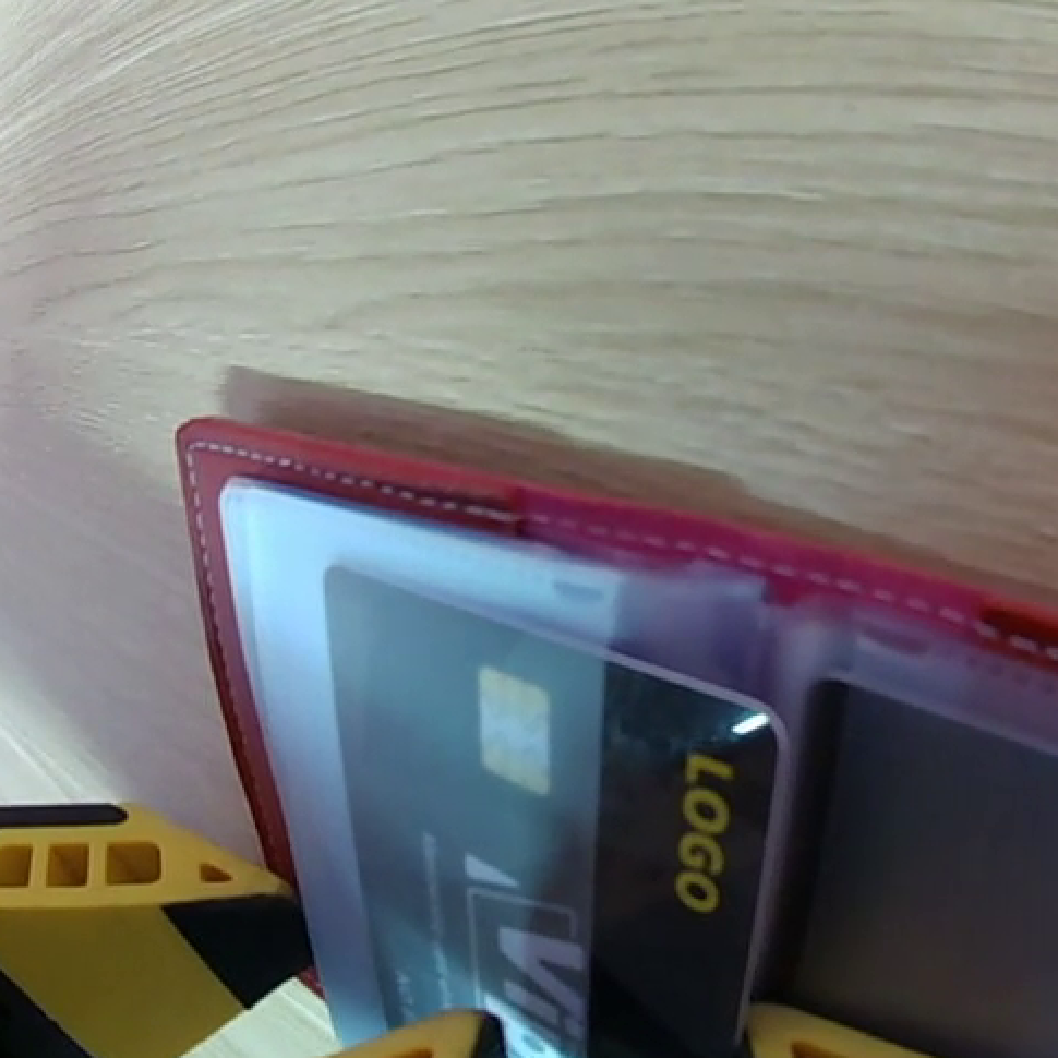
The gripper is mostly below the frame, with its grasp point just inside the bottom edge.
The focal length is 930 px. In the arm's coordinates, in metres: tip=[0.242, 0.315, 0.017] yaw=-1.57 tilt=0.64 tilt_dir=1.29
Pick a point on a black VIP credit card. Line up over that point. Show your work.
Black VIP credit card: at (559, 803)
Where the gripper would land: (647, 1025)
Offset right in the picture ≈ -0.010 m
Offset up in the picture ≈ 0.026 m
Picture right, in the arm's axes = (cos(yaw), sin(yaw)) = (cos(-1.57), sin(-1.57)) = (0.001, -1.000)
Picture up, in the arm's axes = (-sin(yaw), cos(yaw)) = (1.000, 0.001)
Move = offset right × picture right + offset up × picture up = -0.010 × (0.001, -1.000) + 0.026 × (1.000, 0.001) = (0.026, 0.010) m
Target = tip + move = (0.242, 0.315) + (0.026, 0.010) = (0.268, 0.325) m
Length of the move = √(0.026² + 0.010²) = 0.028 m
Already lined up (within 0.02 m)? 0.028 ≥ 0.02, so no
